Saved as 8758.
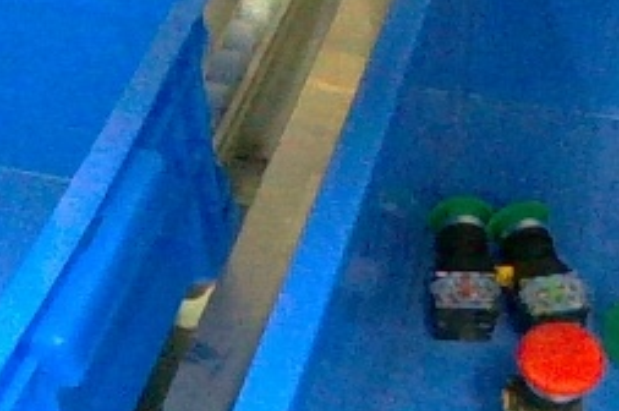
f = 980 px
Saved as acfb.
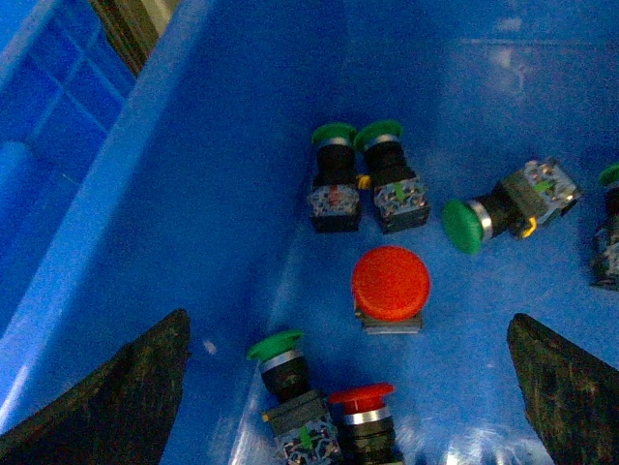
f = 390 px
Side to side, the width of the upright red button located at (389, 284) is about 4.0 centimetres.
